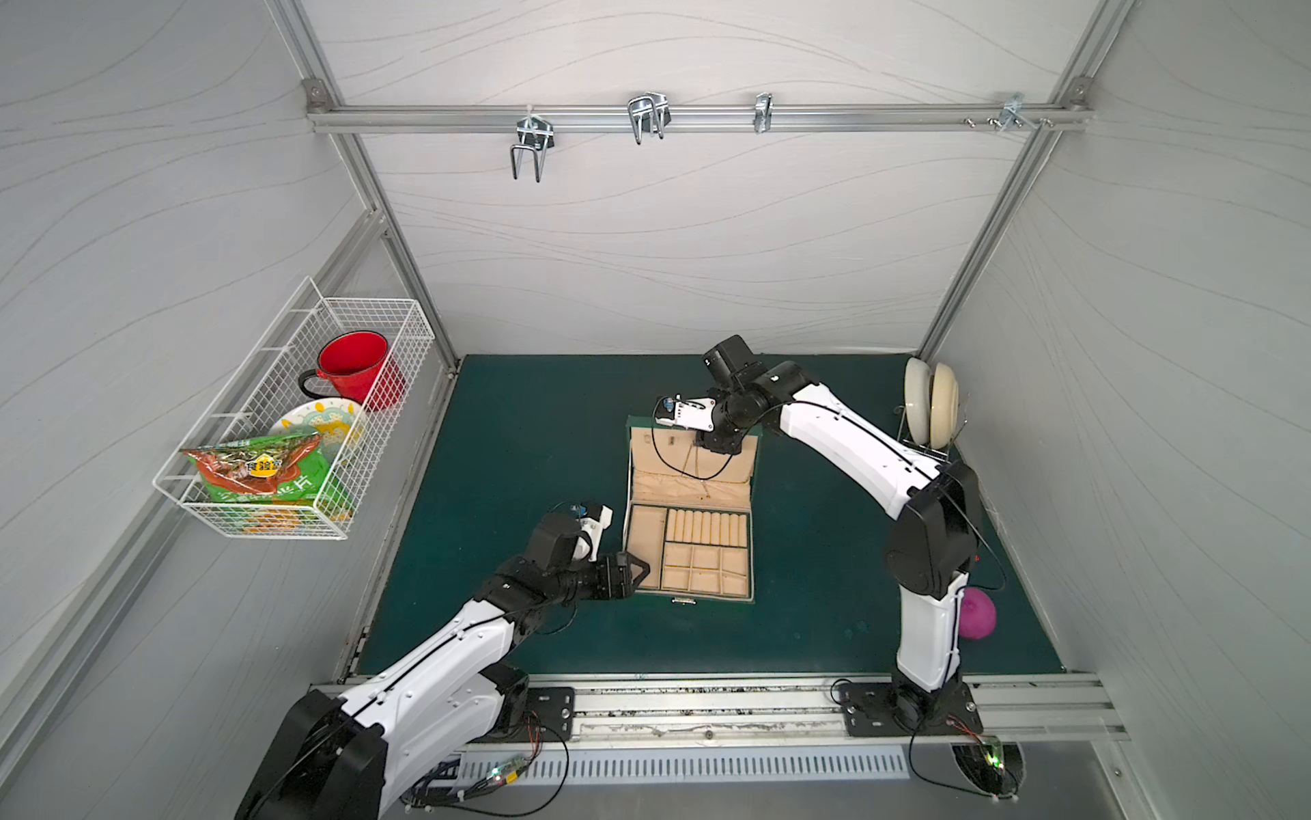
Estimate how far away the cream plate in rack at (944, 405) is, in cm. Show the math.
Real size ≈ 16.3 cm
Edge pixels: (944, 363), (944, 447)
Size in pixels = 447 - 363 = 84 px
Focal length ≈ 500 px
Distance from the camera = focal length × real size / size in pixels = 500 × 16.3 / 84 = 97.0 cm
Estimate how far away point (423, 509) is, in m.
0.980
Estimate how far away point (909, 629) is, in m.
0.617
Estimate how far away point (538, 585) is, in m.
0.655
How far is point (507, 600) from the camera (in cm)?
61.0
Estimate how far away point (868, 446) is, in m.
0.556
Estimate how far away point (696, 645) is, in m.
0.815
